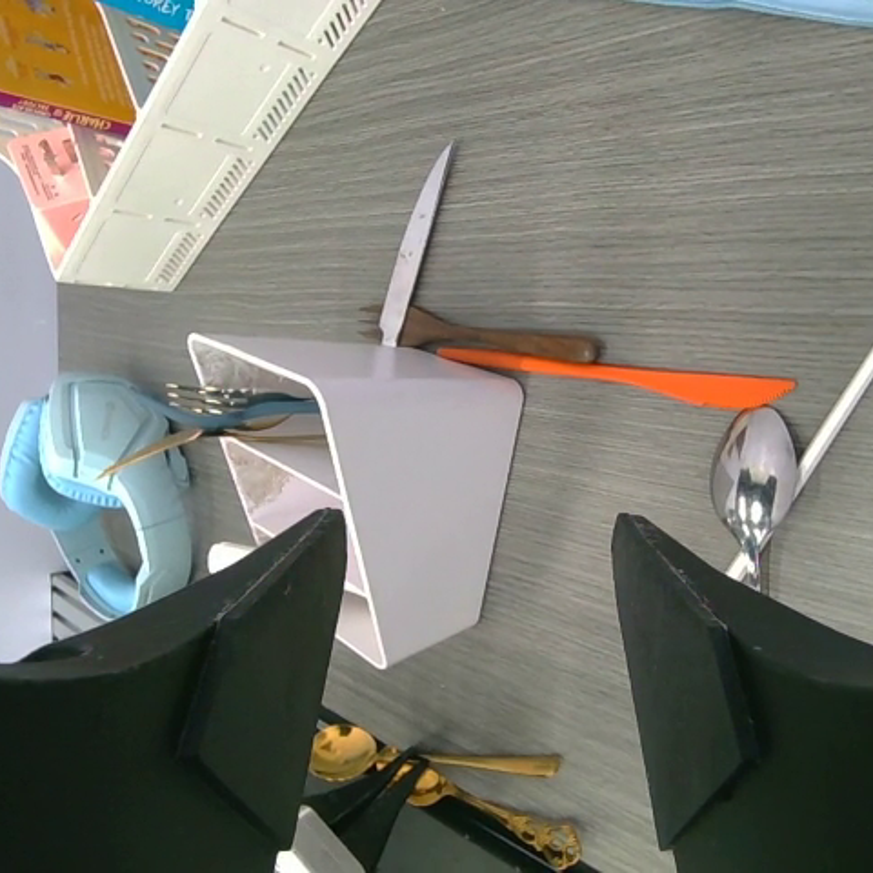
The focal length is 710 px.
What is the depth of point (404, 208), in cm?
40.8
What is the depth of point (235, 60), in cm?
40.3
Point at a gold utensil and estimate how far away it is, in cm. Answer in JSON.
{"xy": [346, 750], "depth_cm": 46.1}
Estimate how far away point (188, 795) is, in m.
0.07
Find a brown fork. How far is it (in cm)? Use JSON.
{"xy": [422, 328], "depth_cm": 40.3}
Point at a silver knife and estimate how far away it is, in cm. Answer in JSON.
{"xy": [419, 231], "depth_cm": 39.7}
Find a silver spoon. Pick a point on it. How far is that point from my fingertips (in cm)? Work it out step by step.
Where the fingertips would meet: pixel (474, 522), depth ≈ 14.9 cm
Silver spoon: pixel (753, 468), depth ≈ 29.0 cm
Ahead = object depth − fingertip depth = 29.0 − 14.9 = 14.1 cm
Right of the fingertips ≈ 11.1 cm
Down from the fingertips ≈ -0.5 cm
Total distance = √(ahead² + right² + down²) = √(14.1² + 11.1² + (-0.5)²) = 18.0 cm
